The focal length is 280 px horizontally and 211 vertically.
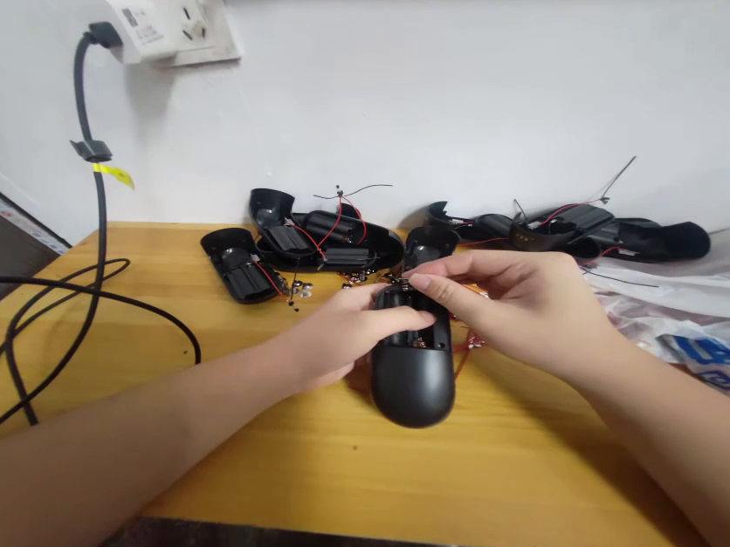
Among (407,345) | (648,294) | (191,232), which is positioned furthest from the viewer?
(191,232)

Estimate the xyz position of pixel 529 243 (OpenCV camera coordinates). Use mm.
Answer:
(184, -45, 339)

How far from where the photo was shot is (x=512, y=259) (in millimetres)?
180

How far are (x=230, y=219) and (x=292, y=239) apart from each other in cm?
16.3

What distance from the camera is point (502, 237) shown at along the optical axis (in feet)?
1.224

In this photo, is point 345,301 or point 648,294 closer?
point 345,301

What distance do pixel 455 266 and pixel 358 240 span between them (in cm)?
17.3

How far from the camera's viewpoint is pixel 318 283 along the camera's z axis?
1.080 feet

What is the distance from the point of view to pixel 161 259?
0.348 meters

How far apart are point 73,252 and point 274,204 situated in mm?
295

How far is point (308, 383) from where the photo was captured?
19.1cm

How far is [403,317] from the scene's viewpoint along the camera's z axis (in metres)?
0.191

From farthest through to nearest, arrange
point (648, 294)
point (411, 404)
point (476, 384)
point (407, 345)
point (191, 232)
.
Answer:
point (191, 232), point (648, 294), point (476, 384), point (407, 345), point (411, 404)

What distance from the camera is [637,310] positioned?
29.9 centimetres

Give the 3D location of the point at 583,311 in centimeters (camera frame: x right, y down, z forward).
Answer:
(11.5, 2.7, 16.3)

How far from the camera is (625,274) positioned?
311 millimetres

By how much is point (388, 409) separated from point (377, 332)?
7.4 centimetres

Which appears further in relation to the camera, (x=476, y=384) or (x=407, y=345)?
(x=476, y=384)

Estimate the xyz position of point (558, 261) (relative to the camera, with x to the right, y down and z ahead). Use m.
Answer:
(0.107, -0.009, 0.171)

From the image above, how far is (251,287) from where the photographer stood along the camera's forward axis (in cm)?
28.2

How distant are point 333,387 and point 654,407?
191mm

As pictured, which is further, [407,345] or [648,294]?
[648,294]

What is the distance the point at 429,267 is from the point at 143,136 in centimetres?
36.7
